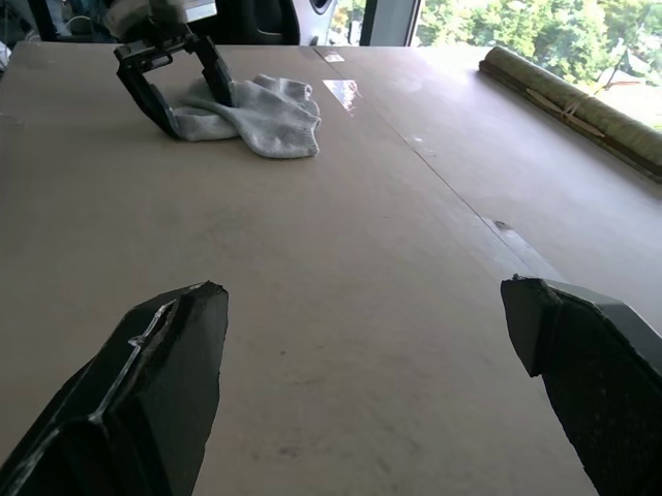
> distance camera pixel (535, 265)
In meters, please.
Roughly 0.273m from the viewpoint.
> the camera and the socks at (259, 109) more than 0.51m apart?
no
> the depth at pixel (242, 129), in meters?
Somewhere near 0.355m.
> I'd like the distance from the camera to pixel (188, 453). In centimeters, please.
It's about 7.1cm away.
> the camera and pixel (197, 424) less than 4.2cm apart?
no
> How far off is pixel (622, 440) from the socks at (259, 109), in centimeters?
My estimate is 38.4cm.
